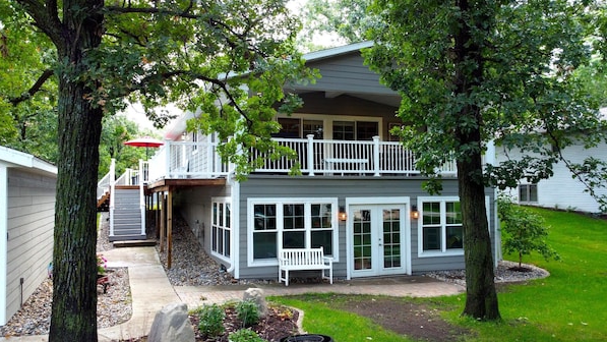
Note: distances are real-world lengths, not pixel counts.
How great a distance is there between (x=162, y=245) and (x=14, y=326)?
7287 millimetres

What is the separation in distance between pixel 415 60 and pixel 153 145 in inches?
553

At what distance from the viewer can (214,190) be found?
44.0 feet

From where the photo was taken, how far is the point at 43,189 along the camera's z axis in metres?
10.7

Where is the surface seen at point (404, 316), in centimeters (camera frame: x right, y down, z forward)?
(170, 244, 807)

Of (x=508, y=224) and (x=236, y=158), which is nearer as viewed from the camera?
(x=236, y=158)

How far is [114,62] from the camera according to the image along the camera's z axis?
4.90m

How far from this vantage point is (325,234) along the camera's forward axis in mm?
11912

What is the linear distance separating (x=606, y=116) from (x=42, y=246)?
24.2 metres

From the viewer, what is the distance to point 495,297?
773 cm

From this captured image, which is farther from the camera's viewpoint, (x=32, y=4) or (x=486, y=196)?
(x=486, y=196)

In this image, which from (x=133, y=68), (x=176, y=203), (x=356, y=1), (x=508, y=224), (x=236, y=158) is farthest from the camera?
(x=356, y=1)

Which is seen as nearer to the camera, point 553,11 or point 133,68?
point 133,68

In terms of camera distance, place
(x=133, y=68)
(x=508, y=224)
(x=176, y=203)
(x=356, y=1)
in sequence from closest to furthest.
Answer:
(x=133, y=68)
(x=508, y=224)
(x=176, y=203)
(x=356, y=1)

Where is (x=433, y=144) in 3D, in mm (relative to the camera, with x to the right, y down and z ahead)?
(2037, -422, 7478)

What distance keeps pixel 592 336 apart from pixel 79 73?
25.4ft

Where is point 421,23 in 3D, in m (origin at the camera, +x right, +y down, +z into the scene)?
(1.94, -2.42, 7.85)

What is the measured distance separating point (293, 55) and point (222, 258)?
6951mm

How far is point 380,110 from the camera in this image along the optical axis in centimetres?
1481

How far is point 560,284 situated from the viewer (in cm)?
1112

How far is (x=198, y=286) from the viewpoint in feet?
34.7

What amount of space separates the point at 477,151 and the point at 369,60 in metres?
2.45

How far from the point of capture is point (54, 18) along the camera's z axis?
17.8 ft
